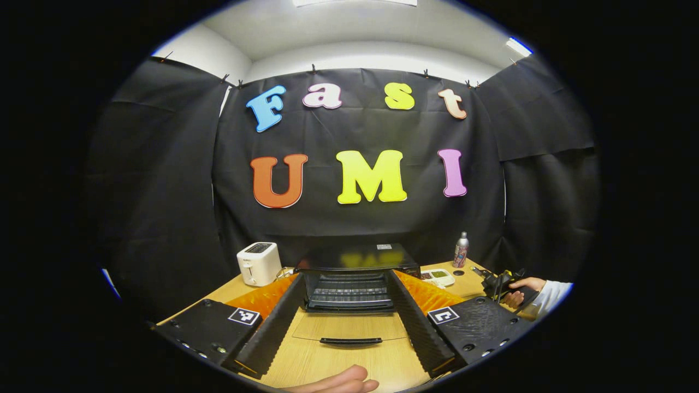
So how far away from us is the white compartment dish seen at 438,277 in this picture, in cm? about 57.3 cm
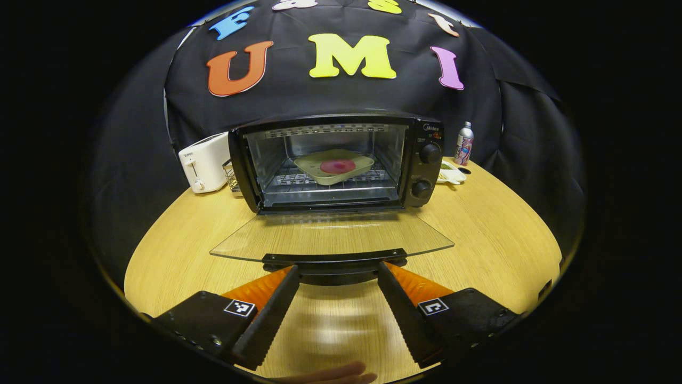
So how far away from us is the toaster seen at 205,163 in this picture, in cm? about 33.7 cm
